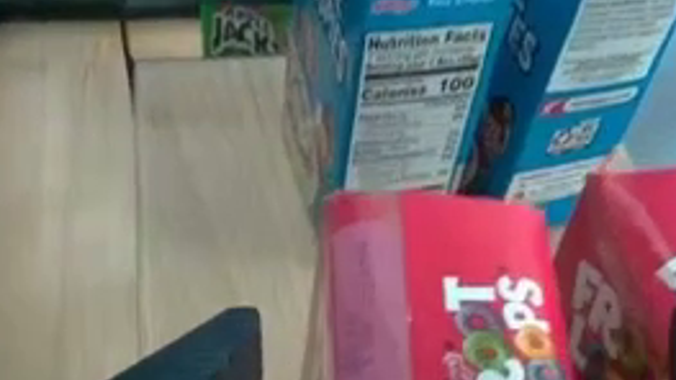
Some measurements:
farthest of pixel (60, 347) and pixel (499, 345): pixel (60, 347)
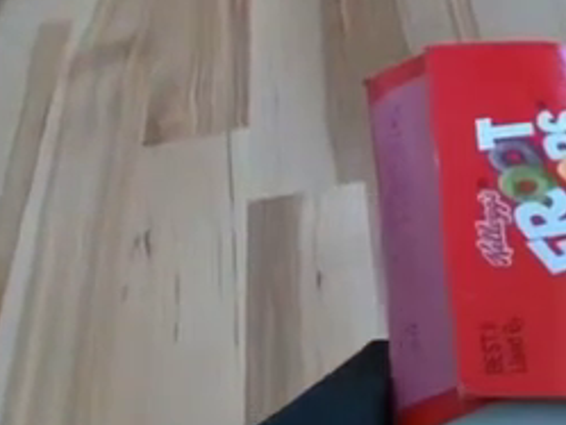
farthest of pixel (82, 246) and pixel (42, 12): pixel (42, 12)
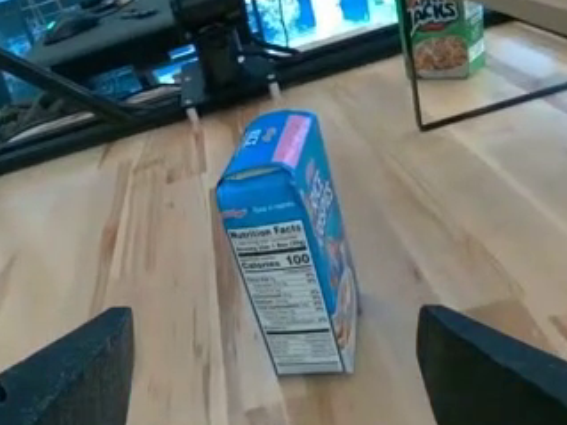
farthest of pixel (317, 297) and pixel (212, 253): pixel (212, 253)
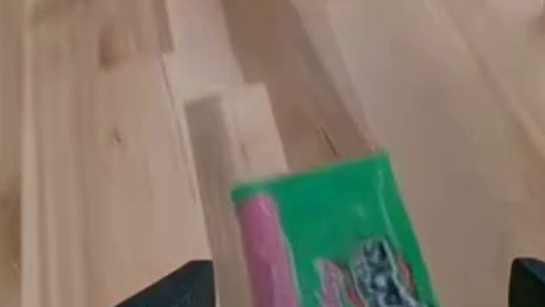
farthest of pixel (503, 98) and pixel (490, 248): pixel (503, 98)
